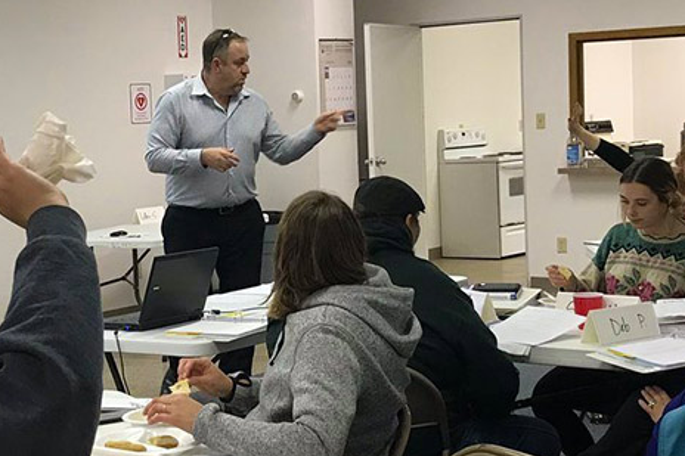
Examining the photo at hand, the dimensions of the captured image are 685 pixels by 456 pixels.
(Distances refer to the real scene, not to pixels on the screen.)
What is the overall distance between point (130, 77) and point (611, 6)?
339 cm

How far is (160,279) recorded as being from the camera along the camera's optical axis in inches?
169

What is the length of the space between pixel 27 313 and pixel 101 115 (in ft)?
25.4

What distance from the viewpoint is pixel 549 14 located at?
977 cm

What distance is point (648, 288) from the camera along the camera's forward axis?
4.96 metres

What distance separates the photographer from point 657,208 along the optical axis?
4.97m

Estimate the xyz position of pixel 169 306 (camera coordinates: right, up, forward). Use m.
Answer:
(-0.58, -0.26, 4.41)

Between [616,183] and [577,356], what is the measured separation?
222 inches

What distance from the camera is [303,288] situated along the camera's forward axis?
3.08 m

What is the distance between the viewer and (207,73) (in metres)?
6.44

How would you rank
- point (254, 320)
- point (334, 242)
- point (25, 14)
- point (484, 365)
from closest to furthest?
point (334, 242), point (484, 365), point (254, 320), point (25, 14)

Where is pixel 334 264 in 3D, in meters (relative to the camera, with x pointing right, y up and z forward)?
(-0.02, -0.09, 3.08)

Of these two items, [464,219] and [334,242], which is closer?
[334,242]

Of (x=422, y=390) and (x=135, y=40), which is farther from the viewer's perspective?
(x=135, y=40)

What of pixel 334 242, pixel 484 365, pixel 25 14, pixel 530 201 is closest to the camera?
pixel 334 242

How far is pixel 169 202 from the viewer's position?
6.50 metres

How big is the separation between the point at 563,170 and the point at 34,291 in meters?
8.61

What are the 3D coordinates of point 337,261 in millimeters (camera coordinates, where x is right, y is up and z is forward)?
(-12, -79, 3084)

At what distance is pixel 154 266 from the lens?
4295 millimetres

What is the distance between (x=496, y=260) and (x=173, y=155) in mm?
5795

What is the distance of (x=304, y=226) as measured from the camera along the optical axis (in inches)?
123

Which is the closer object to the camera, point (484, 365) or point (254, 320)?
point (484, 365)

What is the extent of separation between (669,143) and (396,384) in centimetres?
1018
